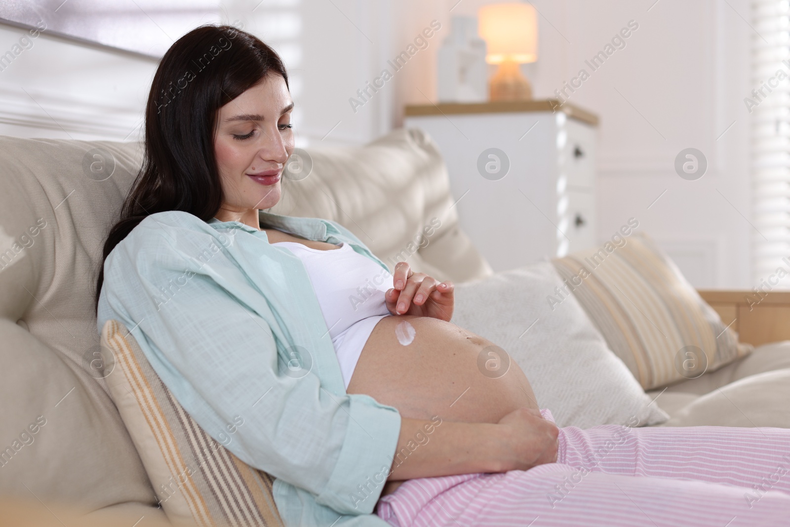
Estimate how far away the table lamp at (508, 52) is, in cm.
294.3
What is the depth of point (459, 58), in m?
2.83
